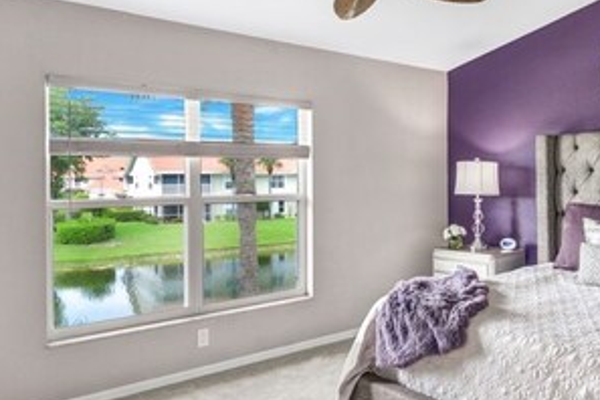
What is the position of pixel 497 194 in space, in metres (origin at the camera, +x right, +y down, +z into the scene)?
(1.67, -0.04, 4.42)

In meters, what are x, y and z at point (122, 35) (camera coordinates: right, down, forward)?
(-1.03, -0.98, 3.49)

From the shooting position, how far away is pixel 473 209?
478cm

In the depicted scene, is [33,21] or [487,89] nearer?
[33,21]

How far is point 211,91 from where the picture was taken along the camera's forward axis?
12.4ft

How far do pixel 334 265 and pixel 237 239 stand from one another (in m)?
0.79

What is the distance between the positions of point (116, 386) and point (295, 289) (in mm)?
1387

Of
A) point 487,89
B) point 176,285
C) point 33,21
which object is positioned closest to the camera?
point 33,21

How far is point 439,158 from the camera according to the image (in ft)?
16.3

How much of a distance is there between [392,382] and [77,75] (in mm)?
2433

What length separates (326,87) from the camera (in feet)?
14.0

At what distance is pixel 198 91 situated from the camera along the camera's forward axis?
373cm

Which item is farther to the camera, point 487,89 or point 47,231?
point 487,89

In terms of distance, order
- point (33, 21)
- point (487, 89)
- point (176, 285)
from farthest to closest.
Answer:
point (487, 89) → point (176, 285) → point (33, 21)

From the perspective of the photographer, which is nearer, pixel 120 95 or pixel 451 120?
pixel 120 95

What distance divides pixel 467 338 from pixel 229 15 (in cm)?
248

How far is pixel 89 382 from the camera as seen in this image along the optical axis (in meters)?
3.44

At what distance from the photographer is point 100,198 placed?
3.55 metres

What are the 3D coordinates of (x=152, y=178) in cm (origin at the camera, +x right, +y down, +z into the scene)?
(-91, -14, 372)

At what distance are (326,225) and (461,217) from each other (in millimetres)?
1422

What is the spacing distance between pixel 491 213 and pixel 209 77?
258 centimetres

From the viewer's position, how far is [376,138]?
4.53 metres

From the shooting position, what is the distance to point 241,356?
395cm
